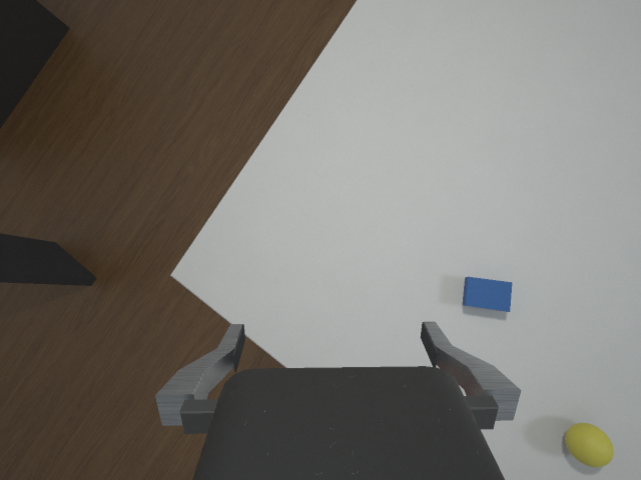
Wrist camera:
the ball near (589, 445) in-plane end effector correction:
0.26 m to the right; 0.21 m down
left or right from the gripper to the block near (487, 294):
right
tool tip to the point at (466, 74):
0.44 m
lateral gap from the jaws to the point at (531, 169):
0.26 m to the right
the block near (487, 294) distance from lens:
0.41 m
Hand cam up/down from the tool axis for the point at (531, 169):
up
